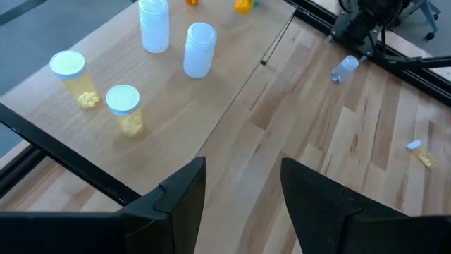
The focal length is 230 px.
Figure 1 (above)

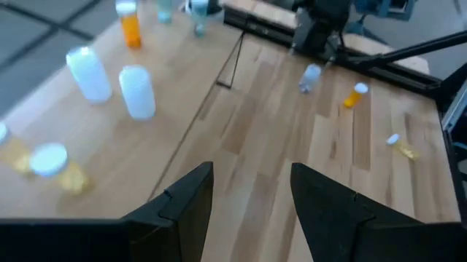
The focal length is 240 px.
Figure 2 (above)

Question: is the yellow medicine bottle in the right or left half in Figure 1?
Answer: left

